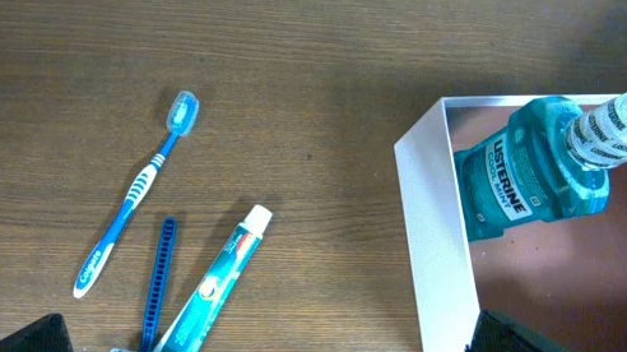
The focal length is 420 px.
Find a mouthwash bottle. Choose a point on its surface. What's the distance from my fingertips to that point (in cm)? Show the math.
Where the fingertips would meet: pixel (270, 334), depth ~ 9.5 cm
Mouthwash bottle: pixel (533, 174), depth ~ 24.7 cm
Forward = object depth - fingertip depth = 24.7 - 9.5 = 15.2 cm
Right of the fingertips ~ 15.6 cm
Down from the fingertips ~ -4.2 cm
Distance = sqrt(forward**2 + right**2 + down**2) = sqrt(15.2**2 + 15.6**2 + (-4.2)**2) = 22.2 cm
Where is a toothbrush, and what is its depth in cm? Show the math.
Position in the image: (181, 117)
Edge pixels: (82, 296), (193, 95)
Span in pixels = sqrt((193 - 82)**2 + (296 - 95)**2) = 230 px
True span ~ 18.3 cm
Depth = focal length * true span / span in pixels = 420 * 18.3 / 230 = 33.4 cm
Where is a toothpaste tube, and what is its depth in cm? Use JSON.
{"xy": [179, 346], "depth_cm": 30.5}
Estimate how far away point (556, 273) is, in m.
0.35
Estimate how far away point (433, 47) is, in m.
0.41
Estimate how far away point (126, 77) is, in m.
0.38
